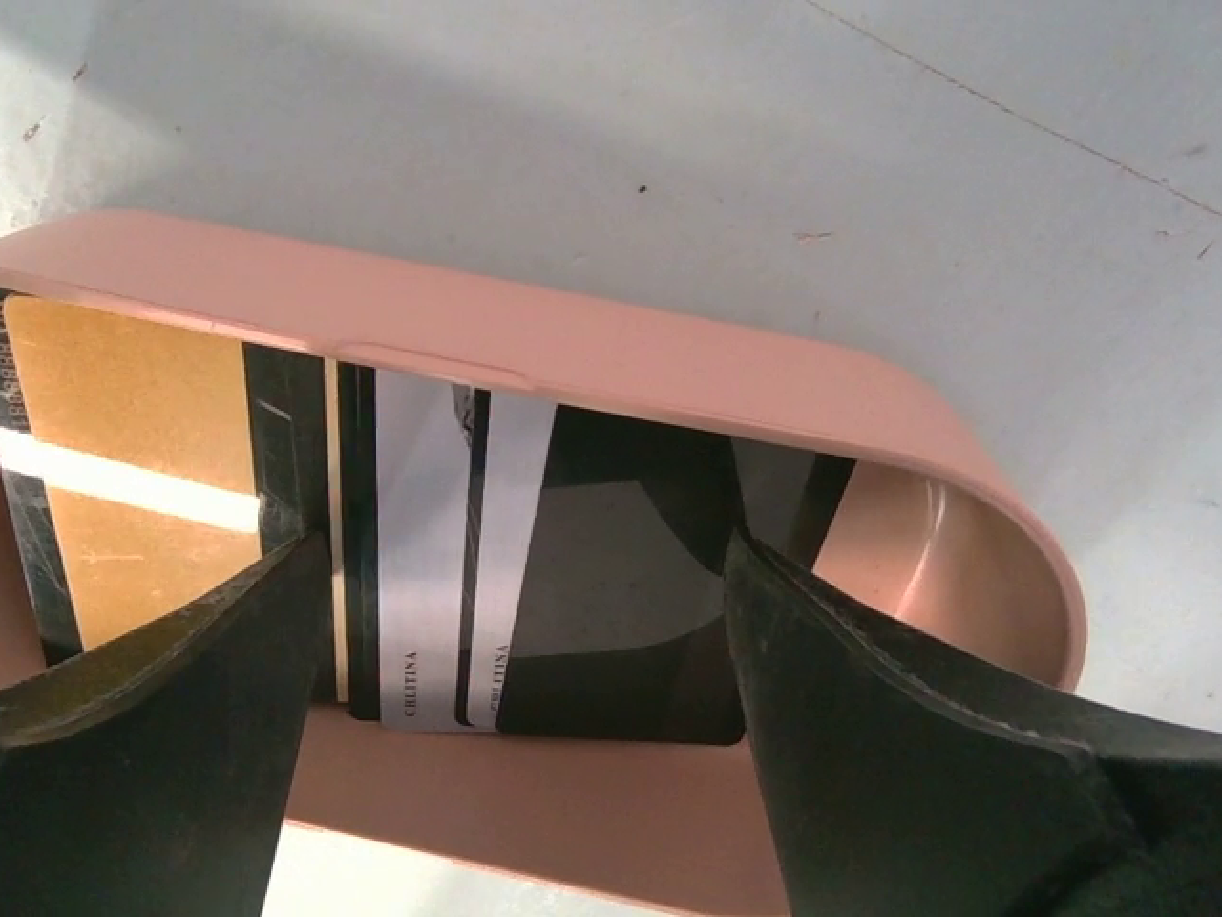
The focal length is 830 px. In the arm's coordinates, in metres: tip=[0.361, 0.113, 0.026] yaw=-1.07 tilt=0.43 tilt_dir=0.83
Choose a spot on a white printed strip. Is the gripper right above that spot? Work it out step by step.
White printed strip: at (421, 476)
Going straight down, the gripper lands at: (523, 551)
Offset right in the picture: about -0.018 m
Offset up in the picture: about 0.015 m
Picture right, in the arm's axes = (cos(yaw), sin(yaw)) = (cos(-1.07), sin(-1.07)) = (0.480, -0.877)
Picture up, in the arm's axes = (-sin(yaw), cos(yaw)) = (0.877, 0.480)
Move = offset right * picture right + offset up * picture up = -0.018 * (0.480, -0.877) + 0.015 * (0.877, 0.480) = (0.005, 0.023) m
Target = tip + move = (0.361, 0.113) + (0.005, 0.023) = (0.366, 0.136) m
Distance to move = sqrt(0.005^2 + 0.023^2) = 0.024 m
Lined up (within 0.02 m)? 0.024 >= 0.02, so no
